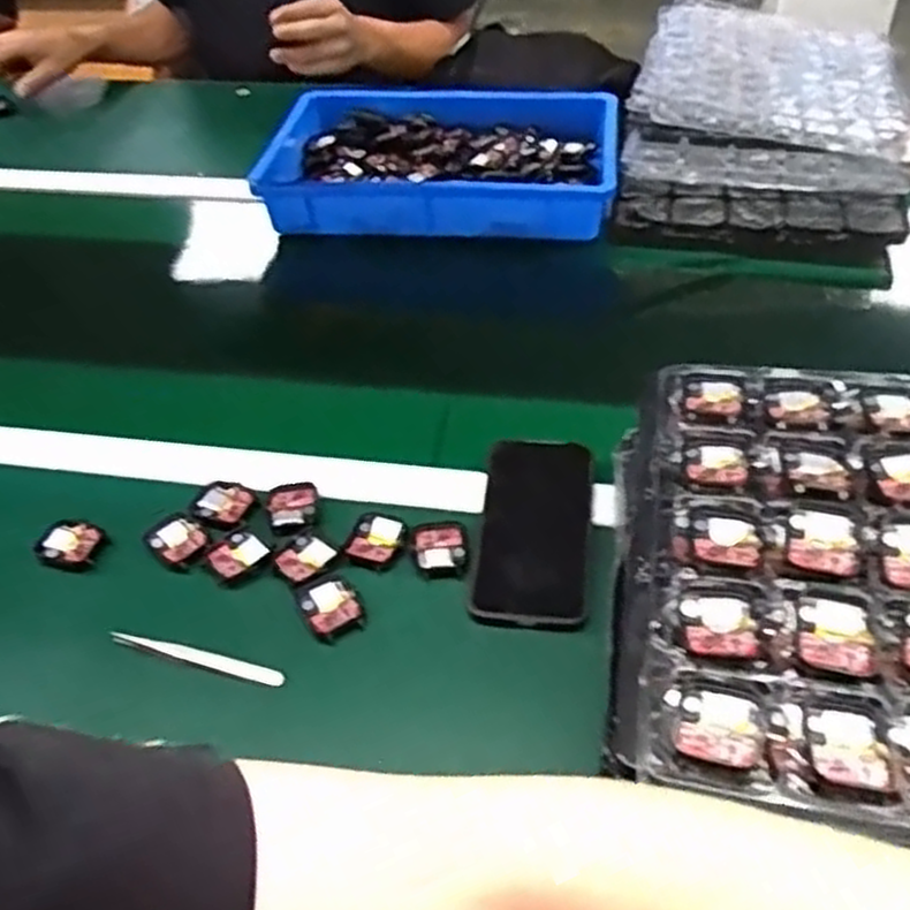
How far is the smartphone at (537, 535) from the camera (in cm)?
65.5
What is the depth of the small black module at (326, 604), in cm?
62.0
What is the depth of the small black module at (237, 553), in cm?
65.8
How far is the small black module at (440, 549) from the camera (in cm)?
65.1
